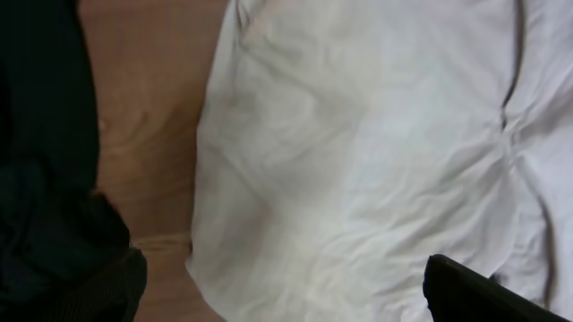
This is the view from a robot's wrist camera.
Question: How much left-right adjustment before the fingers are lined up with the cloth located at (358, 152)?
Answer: Right: 2.8in

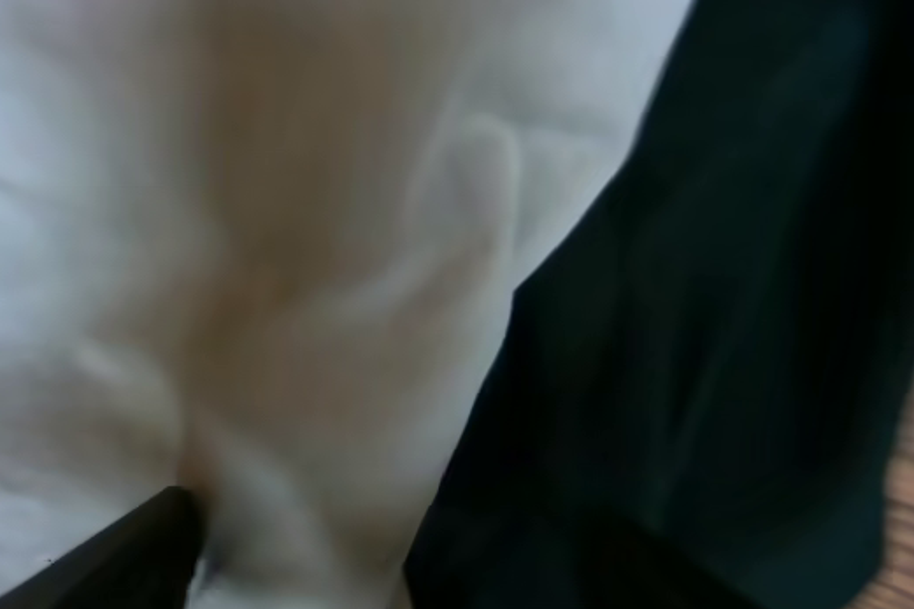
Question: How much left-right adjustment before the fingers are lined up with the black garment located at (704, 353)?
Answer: Right: 2.5in

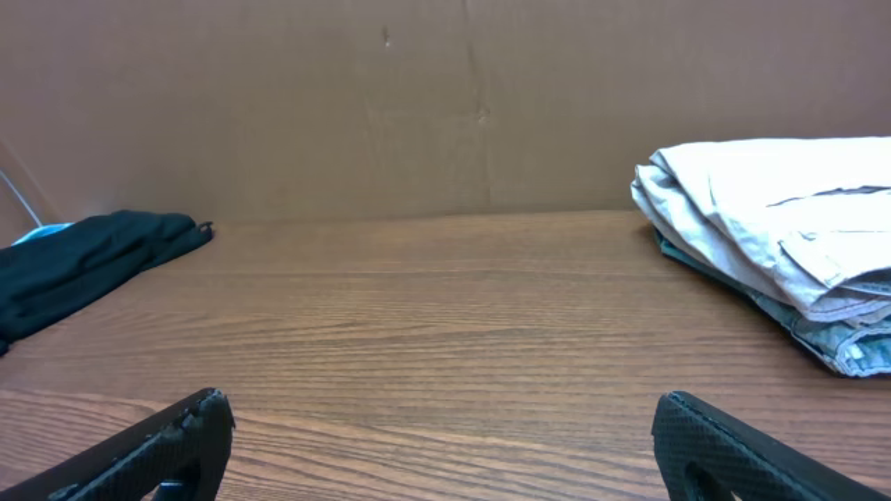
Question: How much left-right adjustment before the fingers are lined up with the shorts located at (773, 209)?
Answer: Right: 9.8in

